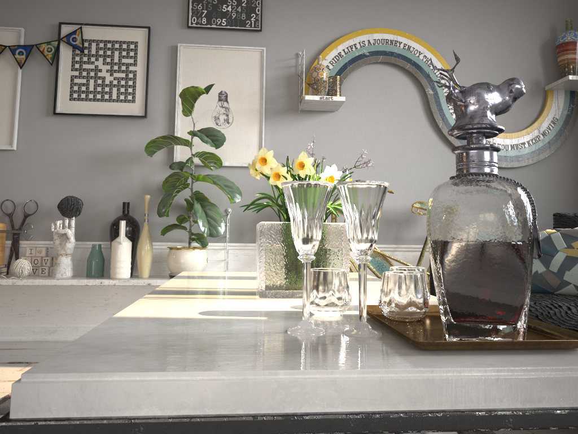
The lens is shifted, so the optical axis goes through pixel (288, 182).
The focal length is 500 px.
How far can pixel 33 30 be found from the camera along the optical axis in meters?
3.23

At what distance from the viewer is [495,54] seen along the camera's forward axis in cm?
352

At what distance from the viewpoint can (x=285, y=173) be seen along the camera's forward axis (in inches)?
45.7

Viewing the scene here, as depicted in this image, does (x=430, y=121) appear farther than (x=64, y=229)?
Yes

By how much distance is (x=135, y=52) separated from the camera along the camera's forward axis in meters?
3.26

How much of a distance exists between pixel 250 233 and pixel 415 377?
2.71m

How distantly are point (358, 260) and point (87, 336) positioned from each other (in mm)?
404

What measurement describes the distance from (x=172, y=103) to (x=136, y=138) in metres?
0.32

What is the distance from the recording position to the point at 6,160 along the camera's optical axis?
3.13 m

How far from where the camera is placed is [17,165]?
3.14m

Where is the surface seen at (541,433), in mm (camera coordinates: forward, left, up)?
(1686, -851, -844)

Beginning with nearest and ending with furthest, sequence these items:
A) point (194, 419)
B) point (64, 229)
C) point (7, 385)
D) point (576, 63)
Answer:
point (194, 419), point (7, 385), point (64, 229), point (576, 63)

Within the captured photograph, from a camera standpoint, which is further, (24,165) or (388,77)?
(388,77)

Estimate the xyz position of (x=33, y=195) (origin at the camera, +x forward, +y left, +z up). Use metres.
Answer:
(3.13, 1.60, -0.08)

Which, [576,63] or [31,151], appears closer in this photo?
[31,151]

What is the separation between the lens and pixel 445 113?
134 inches

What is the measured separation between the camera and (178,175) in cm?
310

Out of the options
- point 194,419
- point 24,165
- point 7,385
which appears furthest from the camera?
point 24,165

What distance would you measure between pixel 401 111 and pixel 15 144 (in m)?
2.51

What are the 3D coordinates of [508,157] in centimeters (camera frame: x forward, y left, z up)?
(341, -150, 17)

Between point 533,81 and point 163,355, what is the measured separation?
3594 mm

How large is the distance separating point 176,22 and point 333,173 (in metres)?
2.54

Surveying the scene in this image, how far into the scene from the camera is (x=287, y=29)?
3394 millimetres
